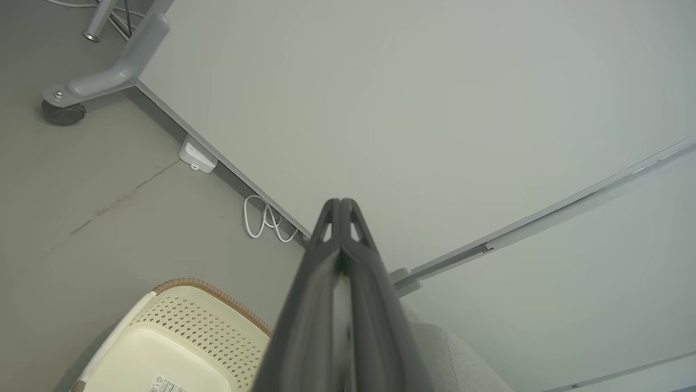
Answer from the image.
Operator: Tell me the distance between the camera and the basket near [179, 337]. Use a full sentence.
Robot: Relative to the camera, the basket near [179, 337] sits at a depth of 0.462m.
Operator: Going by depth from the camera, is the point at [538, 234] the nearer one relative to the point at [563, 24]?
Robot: Nope.
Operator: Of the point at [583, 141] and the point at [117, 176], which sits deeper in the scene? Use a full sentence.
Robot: When the point at [583, 141] and the point at [117, 176] are compared by camera distance, the farther is the point at [583, 141].
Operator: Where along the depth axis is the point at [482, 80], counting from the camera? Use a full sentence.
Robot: Relative to the camera, the point at [482, 80] sits at a depth of 0.582m.
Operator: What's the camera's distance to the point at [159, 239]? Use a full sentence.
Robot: The point at [159, 239] has a depth from the camera of 0.549m.
